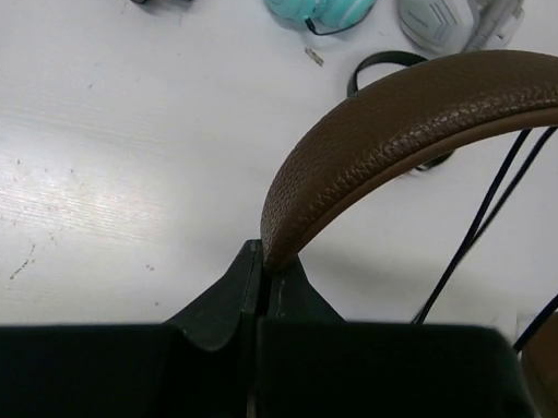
Operator: If I'm looking through this camera, how far away is point (328, 246), in millimeters?
Robot: 542
Operator: In this image, is point (467, 75) over 200 millimetres away from the camera?
Robot: no
Operator: Checking: how far is point (467, 75) from point (520, 267), in millimeters?
Robot: 636
Operator: Compute the depth of point (520, 267) in camera coordinates. (Unit: millimeters)
Robot: 632
Operator: What's the depth to point (87, 66), in millimeters?
Robot: 477
